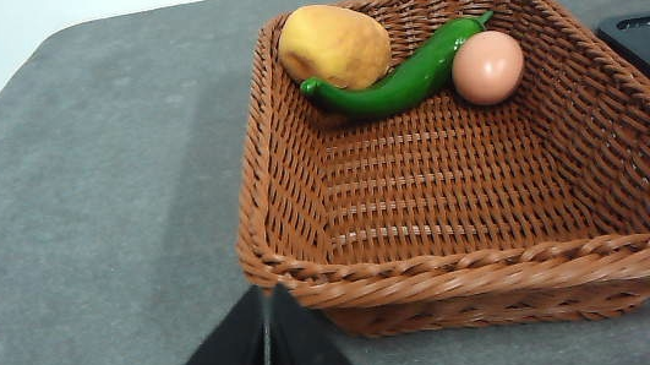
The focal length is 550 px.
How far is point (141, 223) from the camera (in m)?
0.345
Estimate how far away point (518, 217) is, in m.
0.281
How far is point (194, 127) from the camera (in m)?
0.435
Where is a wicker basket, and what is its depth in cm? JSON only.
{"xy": [442, 270], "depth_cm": 19.2}
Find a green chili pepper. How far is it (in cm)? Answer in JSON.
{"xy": [405, 76], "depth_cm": 37.1}
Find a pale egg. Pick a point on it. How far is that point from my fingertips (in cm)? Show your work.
Where the fingertips would meet: at (272, 300), depth ~ 12.3 cm
Pale egg: at (487, 67), depth ~ 34.5 cm
Forward = object depth - fingertip depth = 34.5 - 12.3 = 22.2 cm
Right of the fingertips ~ 13.5 cm
Down from the fingertips ~ -9.1 cm
Distance = sqrt(forward**2 + right**2 + down**2) = sqrt(22.2**2 + 13.5**2 + (-9.1)**2) = 27.5 cm
